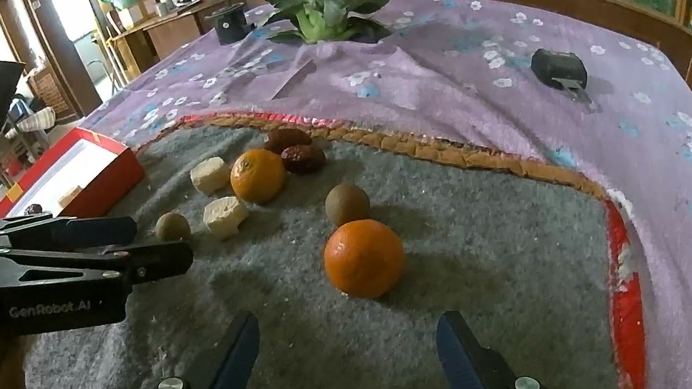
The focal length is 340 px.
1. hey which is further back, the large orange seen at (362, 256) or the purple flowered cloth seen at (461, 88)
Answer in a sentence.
Ranking the large orange seen at (362, 256) and the purple flowered cloth seen at (461, 88) by depth, the farther comes out as the purple flowered cloth.
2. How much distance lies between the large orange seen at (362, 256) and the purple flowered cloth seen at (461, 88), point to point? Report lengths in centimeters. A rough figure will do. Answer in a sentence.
Measured in 3D, the distance from the large orange seen at (362, 256) to the purple flowered cloth seen at (461, 88) is 18 centimeters.
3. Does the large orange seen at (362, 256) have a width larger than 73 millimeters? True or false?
false
